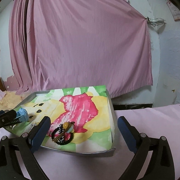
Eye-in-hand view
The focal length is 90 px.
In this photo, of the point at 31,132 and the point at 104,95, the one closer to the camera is the point at 31,132.
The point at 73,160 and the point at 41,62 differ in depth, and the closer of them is the point at 73,160.
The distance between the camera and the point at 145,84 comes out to 0.95 m.
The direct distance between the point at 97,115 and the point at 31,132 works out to 0.20 m.
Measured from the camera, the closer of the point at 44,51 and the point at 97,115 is the point at 97,115.
